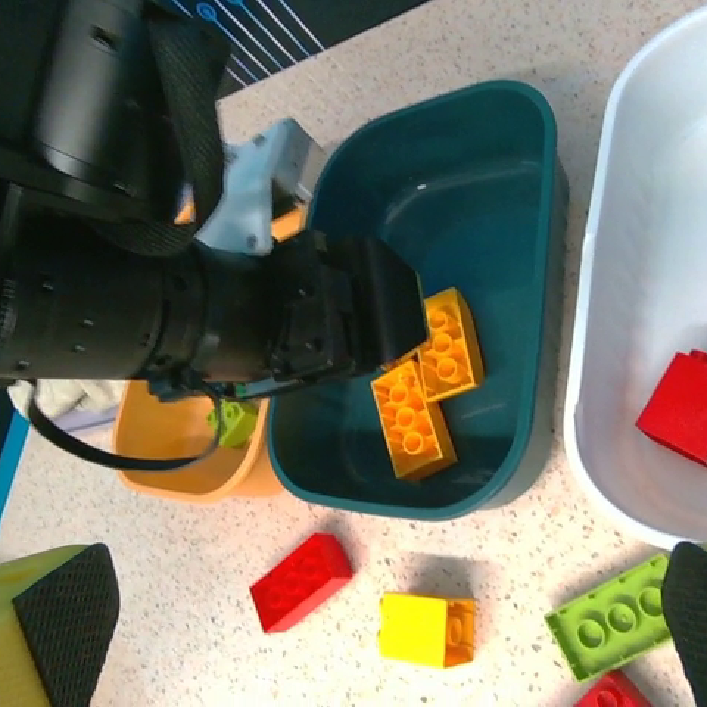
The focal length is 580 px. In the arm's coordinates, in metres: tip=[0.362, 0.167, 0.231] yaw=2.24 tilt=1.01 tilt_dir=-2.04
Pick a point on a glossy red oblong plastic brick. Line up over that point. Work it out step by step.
Glossy red oblong plastic brick: pixel (314, 570)
Where the gripper would land: (660, 596)
Offset right in the image ~ -0.189 m
Offset up in the image ~ 0.018 m
Image right, in the arm's axes = (cos(yaw), sin(yaw)) = (cos(2.24), sin(2.24)) = (-0.620, 0.784)
Image up, in the arm's axes = (-sin(yaw), cos(yaw)) = (-0.784, -0.620)
Move = offset right * image right + offset up * image up = -0.189 * (-0.620, 0.784) + 0.018 * (-0.784, -0.620) = (0.103, -0.159) m
New position = tip + move = (0.362, 0.167) + (0.103, -0.159) = (0.465, 0.008) m
Distance to move = sqrt(0.103**2 + (-0.159)**2) = 0.189 m
Lined up before moving (within 0.02 m)? 0.189 >= 0.02, so no
